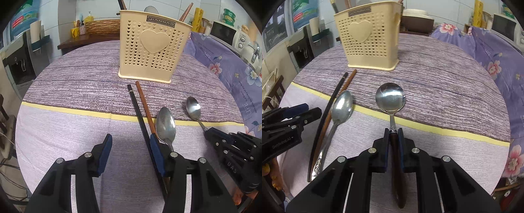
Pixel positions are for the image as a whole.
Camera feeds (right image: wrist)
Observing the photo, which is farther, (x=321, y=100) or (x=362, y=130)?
(x=321, y=100)

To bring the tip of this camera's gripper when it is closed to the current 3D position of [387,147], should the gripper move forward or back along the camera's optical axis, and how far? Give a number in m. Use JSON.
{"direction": "back", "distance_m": 0.047}

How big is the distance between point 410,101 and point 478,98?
156 mm

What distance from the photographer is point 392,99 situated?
0.137 metres

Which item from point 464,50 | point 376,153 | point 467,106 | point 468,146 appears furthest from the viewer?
point 464,50

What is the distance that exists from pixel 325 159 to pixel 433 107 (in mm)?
182

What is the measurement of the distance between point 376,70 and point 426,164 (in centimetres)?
21.4

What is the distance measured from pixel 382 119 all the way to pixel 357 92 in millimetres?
78

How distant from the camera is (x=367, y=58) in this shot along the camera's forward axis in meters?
0.209

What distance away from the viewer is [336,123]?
0.136 meters

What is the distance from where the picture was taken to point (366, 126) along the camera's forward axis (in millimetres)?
137

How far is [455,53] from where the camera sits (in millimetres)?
306

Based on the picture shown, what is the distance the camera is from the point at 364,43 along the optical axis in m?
0.179

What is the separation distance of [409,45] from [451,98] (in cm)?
28.1

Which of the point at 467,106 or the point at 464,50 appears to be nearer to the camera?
the point at 467,106

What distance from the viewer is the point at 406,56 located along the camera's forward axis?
272 mm

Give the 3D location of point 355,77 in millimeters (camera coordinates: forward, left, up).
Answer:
(211, 86, 65)

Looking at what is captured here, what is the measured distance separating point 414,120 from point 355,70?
0.586ft

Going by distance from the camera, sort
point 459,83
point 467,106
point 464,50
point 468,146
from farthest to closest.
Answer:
point 464,50 → point 459,83 → point 467,106 → point 468,146

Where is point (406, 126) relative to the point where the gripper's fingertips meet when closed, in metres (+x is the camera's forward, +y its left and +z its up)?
(0.006, -0.017, 0.008)

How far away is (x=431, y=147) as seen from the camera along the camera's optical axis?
0.374ft

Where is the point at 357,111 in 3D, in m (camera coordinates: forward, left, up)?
(0.154, 0.058, -0.008)

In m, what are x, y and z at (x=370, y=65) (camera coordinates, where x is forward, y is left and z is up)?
(0.225, 0.054, 0.096)

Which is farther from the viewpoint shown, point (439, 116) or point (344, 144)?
point (439, 116)

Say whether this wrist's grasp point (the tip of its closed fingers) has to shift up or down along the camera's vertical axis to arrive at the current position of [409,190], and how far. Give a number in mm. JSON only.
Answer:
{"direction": "down", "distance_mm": 58}

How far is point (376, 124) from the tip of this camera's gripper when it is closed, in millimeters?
29

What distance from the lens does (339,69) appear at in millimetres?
241
